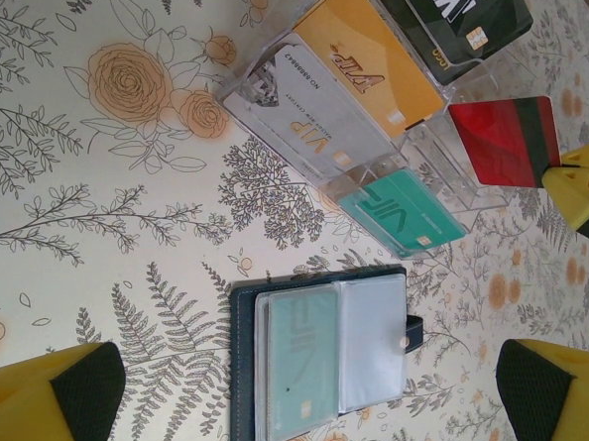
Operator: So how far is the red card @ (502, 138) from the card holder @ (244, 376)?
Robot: That's roughly 21.3 centimetres.
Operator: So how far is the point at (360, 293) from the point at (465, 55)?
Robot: That's roughly 16.7 centimetres.
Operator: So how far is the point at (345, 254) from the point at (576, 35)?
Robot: That's roughly 53.5 centimetres.
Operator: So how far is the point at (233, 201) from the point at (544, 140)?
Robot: That's roughly 18.5 centimetres.
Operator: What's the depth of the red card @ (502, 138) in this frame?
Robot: Its depth is about 23.4 centimetres.
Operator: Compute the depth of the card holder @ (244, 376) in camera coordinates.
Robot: About 22.9 centimetres.
